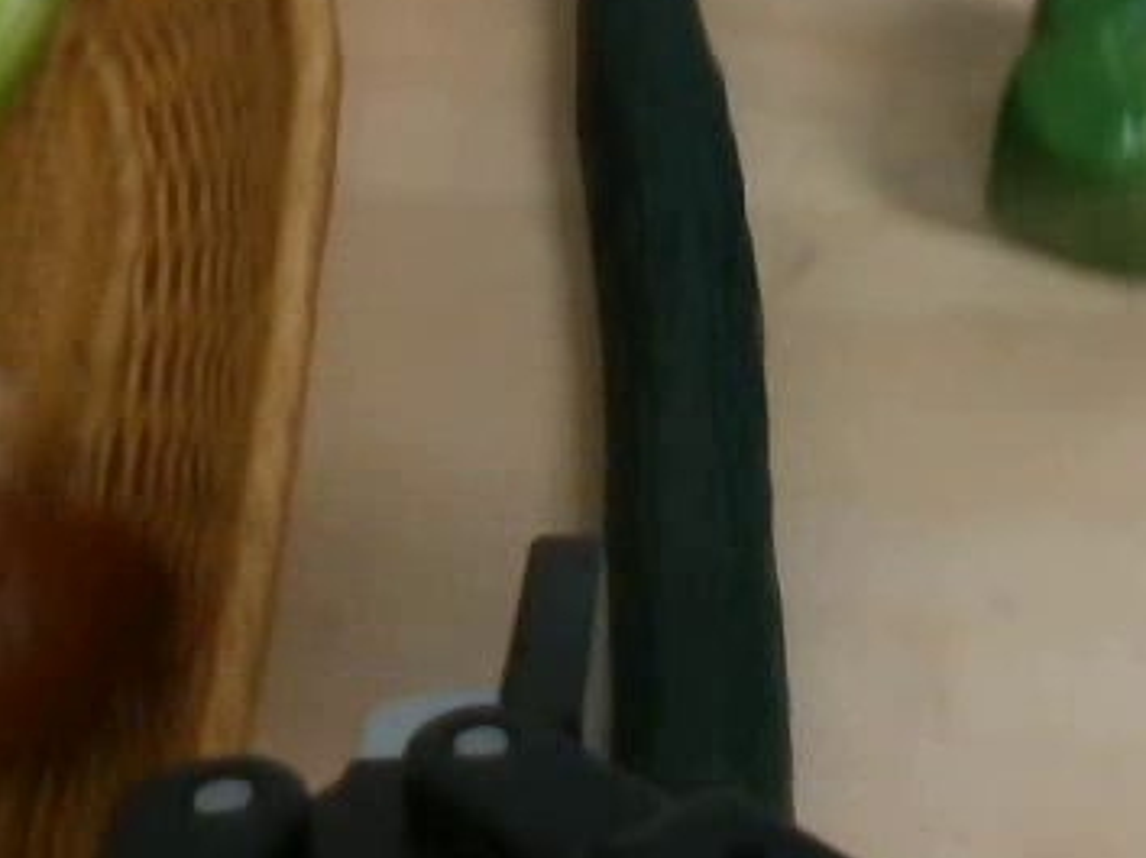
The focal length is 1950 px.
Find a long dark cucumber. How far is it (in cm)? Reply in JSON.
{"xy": [700, 704], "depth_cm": 37.9}
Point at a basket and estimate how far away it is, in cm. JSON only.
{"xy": [134, 234], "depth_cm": 42.0}
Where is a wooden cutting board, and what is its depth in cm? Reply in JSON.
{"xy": [1124, 545], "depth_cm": 43.6}
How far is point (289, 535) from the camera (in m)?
0.41
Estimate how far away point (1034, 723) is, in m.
0.42
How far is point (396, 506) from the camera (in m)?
0.42
